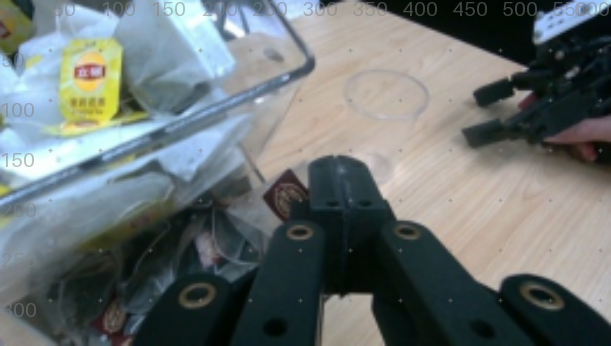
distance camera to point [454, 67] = 464 mm
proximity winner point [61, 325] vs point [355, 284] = Point [355, 284]
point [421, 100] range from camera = 266 mm
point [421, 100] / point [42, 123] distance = 252 mm
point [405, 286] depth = 60 mm
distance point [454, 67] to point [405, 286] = 486 mm
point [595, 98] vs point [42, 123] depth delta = 147 mm
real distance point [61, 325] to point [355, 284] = 160 mm
